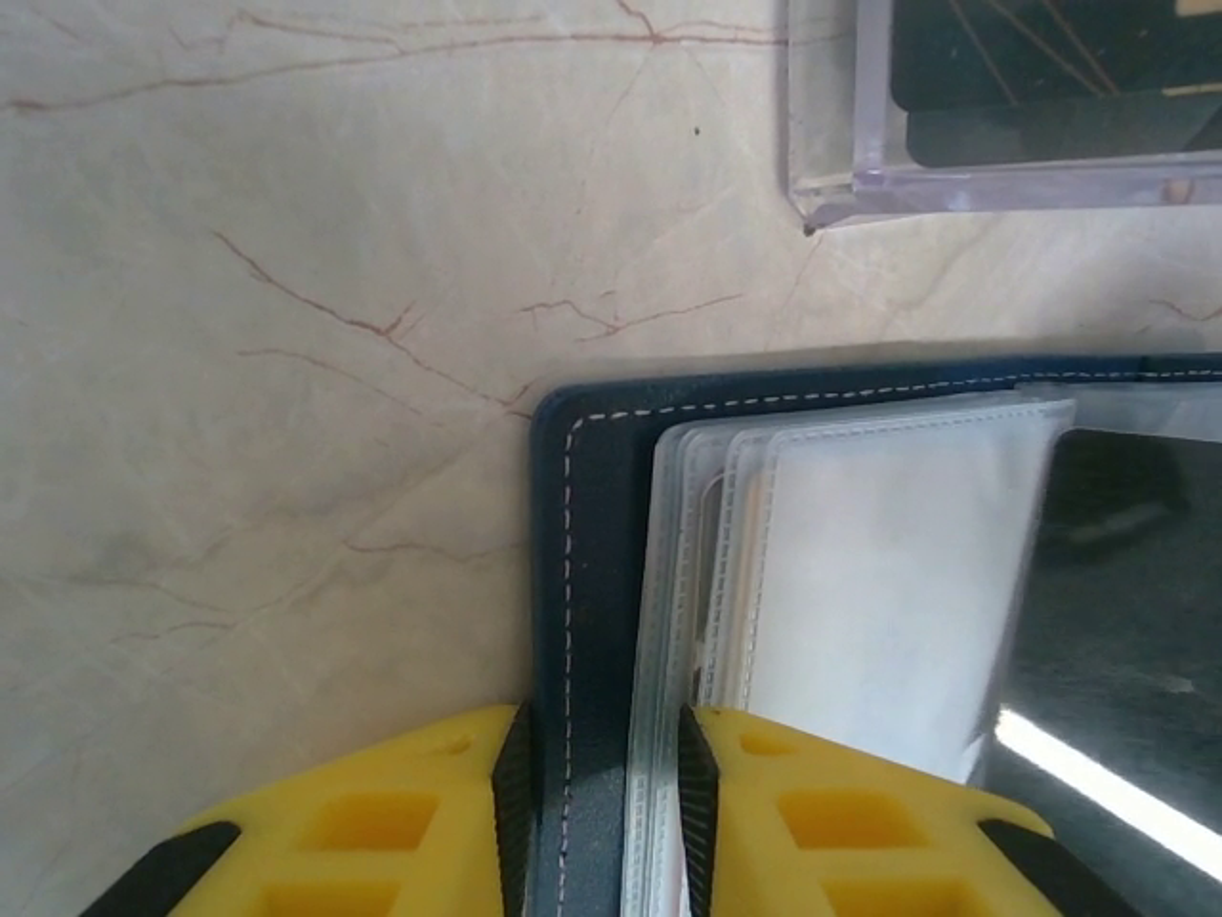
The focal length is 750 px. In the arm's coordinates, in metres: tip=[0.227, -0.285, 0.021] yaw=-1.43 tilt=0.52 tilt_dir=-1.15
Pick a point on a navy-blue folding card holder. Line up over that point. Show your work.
Navy-blue folding card holder: at (573, 574)
Going straight down, the gripper lands at: (606, 744)
Gap right in the image ≈ -0.004 m
Gap up in the image ≈ 0.024 m
Image right, in the arm's axes = (cos(yaw), sin(yaw)) = (cos(-1.43), sin(-1.43)) = (0.140, -0.990)
Image up, in the arm's axes = (-sin(yaw), cos(yaw)) = (0.990, 0.140)
Move = gap right × image right + gap up × image up = -0.004 × (0.140, -0.990) + 0.024 × (0.990, 0.140) = (0.023, 0.007) m
New position = tip + move = (0.227, -0.285) + (0.023, 0.007) = (0.250, -0.278) m
Length of the move = √(0.023² + 0.007²) = 0.024 m
Lined up to begin with (within 0.02 m)? 0.024 ≥ 0.02, so no
